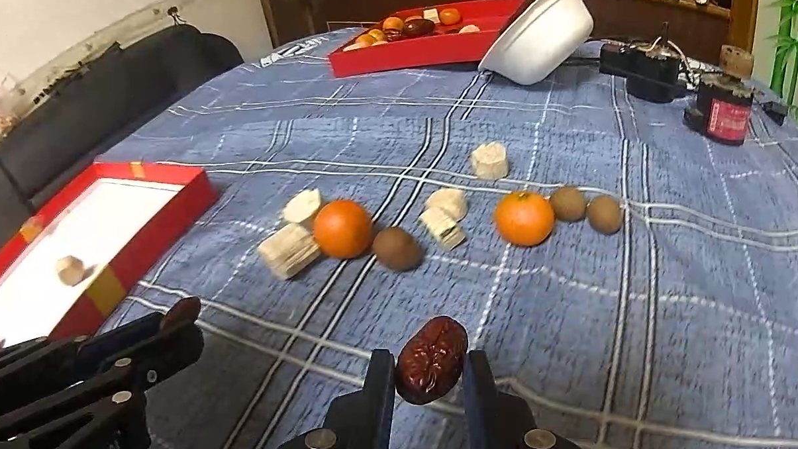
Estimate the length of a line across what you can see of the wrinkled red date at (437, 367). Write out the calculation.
Real size ~ 1.9 cm
Edges: (409, 339), (454, 384)
Size in the image = sqrt((454 - 409)**2 + (384 - 339)**2) = 64 px
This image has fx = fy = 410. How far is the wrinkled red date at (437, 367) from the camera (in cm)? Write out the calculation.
Depth = focal length * real size / size in the image = 410 * 1.9 / 64 = 12.2 cm
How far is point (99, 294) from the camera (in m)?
0.21
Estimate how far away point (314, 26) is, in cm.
111.8
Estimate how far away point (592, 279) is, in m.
0.20
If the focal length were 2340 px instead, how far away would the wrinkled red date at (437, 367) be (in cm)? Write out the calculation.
Depth = focal length * real size / size in the image = 2340 * 1.9 / 64 = 69.5 cm
